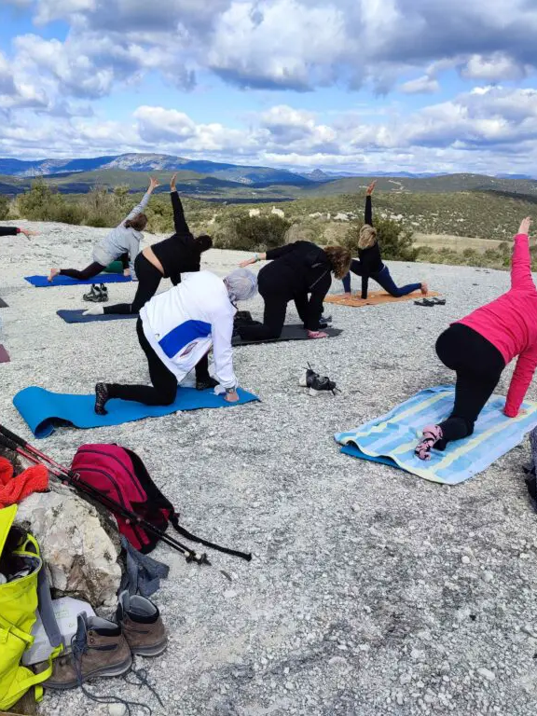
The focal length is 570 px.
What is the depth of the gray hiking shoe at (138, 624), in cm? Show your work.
Edge pixels: (126, 591), (157, 656)
True size across the line of sight ≈ 33.7 cm
Size in the image = √((157 - 126)² + (656 - 591)²) = 72 px
Distance from the camera = focal length · true size / size in the image = 570 · 33.7 / 72 = 266.8 cm
